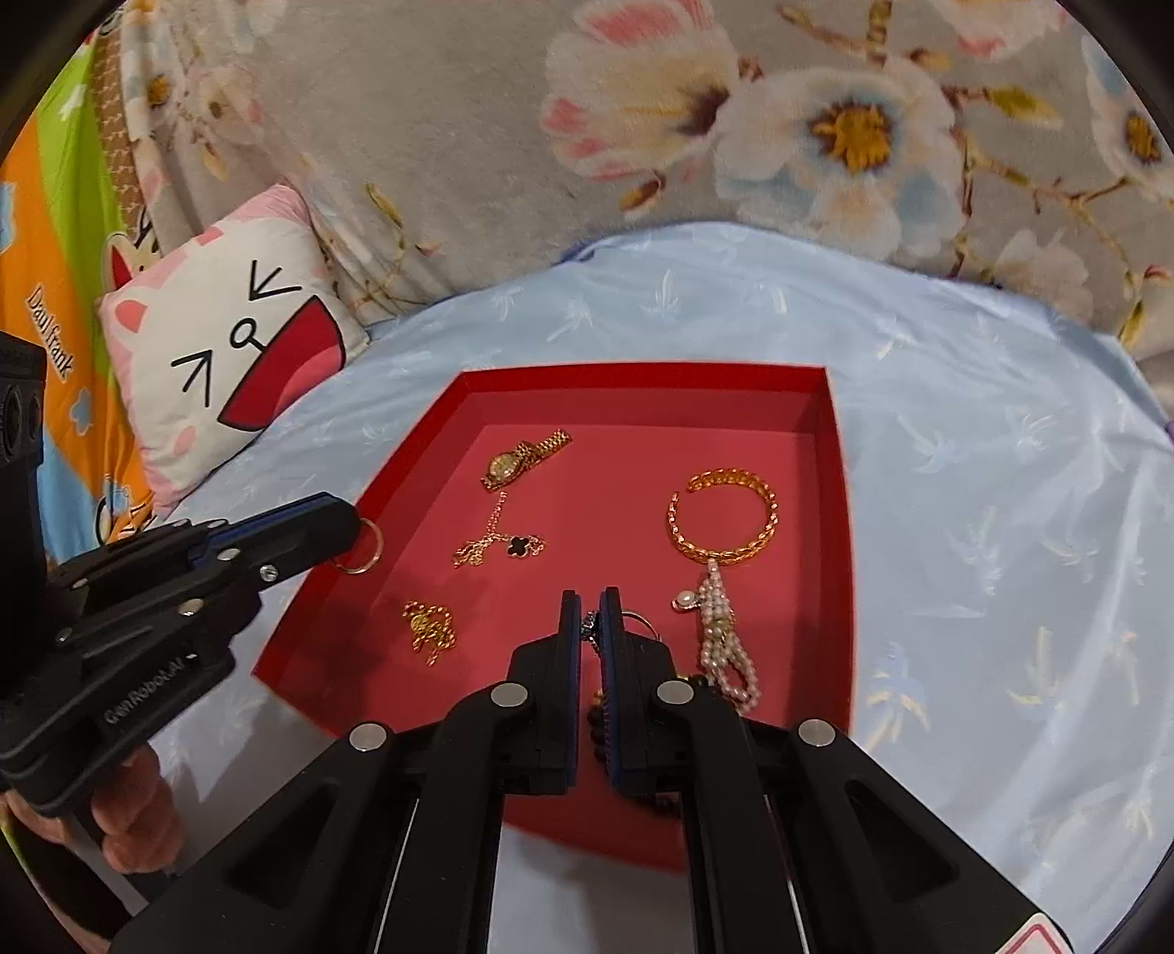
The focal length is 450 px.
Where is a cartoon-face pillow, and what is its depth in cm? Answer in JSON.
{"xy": [235, 346], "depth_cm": 39.0}
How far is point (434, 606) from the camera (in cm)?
22.8
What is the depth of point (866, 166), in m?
0.239
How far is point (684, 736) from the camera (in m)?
0.071
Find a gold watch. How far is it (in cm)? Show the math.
Pixel: (514, 459)
Endpoints: (481, 482), (568, 433)
Apparent size = √((568 - 481)² + (482 - 433)²) = 100 px
Real size ≈ 6.5 cm
Distance from the camera = focal length · real size / apparent size = 450 · 6.5 / 100 = 29.2 cm
